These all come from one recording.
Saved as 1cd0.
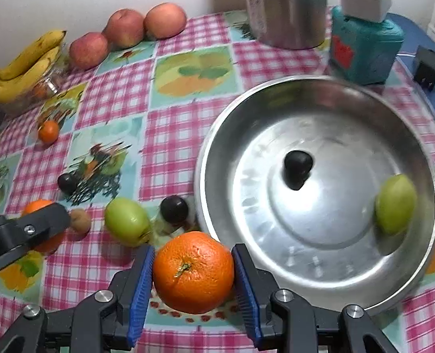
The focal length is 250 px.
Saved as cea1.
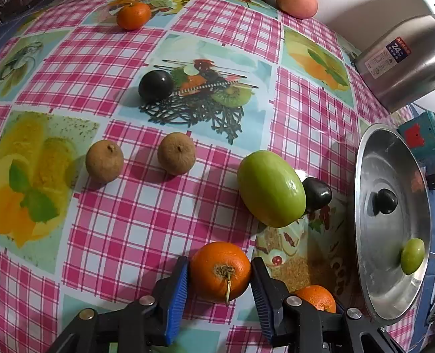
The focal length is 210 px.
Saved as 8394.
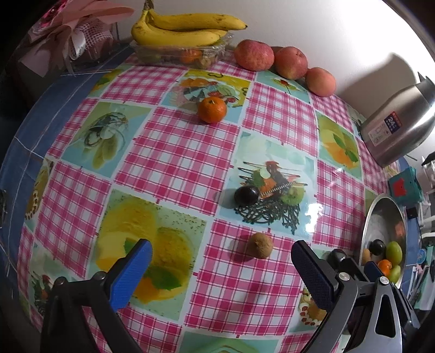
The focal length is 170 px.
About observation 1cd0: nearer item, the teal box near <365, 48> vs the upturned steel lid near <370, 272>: The upturned steel lid
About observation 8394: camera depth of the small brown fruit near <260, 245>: 0.148 m
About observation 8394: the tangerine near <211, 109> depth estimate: 0.183 m
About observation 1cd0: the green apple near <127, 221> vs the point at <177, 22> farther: The point at <177, 22>
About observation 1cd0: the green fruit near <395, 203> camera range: 0.162 m
